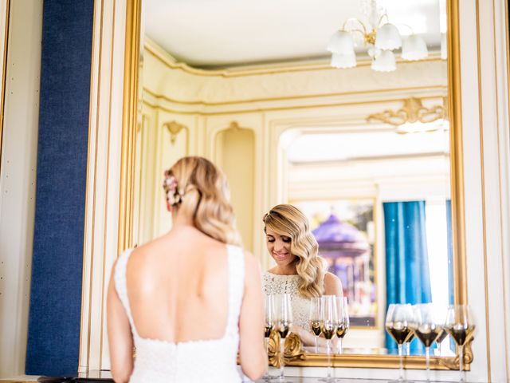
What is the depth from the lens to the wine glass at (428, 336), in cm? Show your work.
Edge pixels: (428, 303), (428, 381)
Real size across the view ≈ 28.7 cm
Apparent size = 381 - 303 = 78 px
Focal length ≈ 660 px
Depth = focal length * real size / apparent size = 660 * 28.7 / 78 = 242.8 cm
